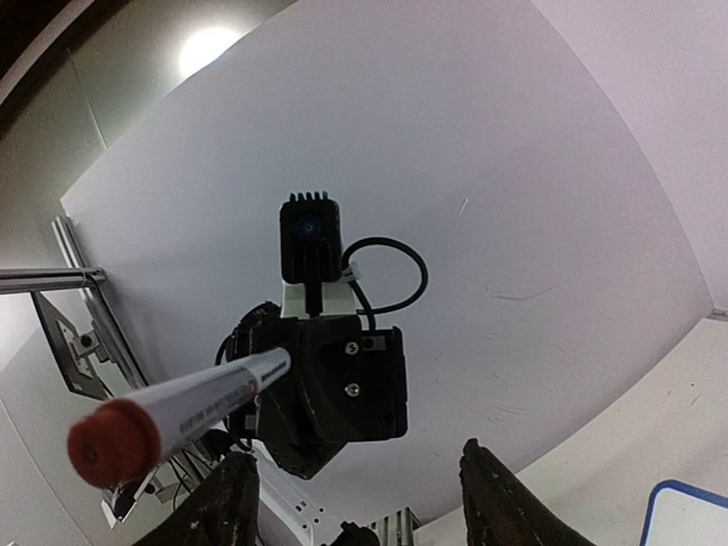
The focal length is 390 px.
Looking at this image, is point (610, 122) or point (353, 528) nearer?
point (353, 528)

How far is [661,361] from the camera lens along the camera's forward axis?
574 mm

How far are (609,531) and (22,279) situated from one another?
91.7cm

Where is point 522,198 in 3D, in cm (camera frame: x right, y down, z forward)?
(28.7, -13.1, 62.6)

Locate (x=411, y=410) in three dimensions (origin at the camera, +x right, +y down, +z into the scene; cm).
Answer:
(9.6, 23.5, 64.9)

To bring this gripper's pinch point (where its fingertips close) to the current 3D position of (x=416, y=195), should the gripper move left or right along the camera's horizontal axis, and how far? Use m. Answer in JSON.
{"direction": "right", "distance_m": 0.100}

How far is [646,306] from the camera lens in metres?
0.600

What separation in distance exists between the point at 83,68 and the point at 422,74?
120.8 cm

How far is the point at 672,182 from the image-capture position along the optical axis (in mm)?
552

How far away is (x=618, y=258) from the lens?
607mm

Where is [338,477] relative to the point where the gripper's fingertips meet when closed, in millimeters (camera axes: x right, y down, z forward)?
(-35, 324, 566)

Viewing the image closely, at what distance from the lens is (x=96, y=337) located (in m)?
0.652

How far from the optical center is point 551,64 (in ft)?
2.011

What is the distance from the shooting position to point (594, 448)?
520 mm

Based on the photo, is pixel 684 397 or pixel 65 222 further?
pixel 65 222

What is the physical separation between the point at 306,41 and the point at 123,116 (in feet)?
2.366

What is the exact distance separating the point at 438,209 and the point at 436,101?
0.641ft

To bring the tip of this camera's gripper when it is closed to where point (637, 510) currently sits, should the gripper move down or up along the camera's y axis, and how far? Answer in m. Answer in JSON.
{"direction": "down", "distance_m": 0.249}

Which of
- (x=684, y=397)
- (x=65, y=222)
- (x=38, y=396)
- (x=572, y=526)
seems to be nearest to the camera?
(x=572, y=526)

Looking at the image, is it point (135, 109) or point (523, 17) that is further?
point (135, 109)

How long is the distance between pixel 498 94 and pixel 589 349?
48.8 centimetres

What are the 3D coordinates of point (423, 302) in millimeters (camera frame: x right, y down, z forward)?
(113, 46, 644)

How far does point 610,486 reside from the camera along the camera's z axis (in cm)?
42.0

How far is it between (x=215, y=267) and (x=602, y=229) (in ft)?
2.293

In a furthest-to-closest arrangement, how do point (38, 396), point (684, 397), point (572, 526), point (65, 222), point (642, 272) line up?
point (38, 396) > point (65, 222) > point (642, 272) > point (684, 397) > point (572, 526)

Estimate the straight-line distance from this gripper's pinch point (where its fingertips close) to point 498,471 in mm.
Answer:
35

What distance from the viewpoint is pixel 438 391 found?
2.115ft
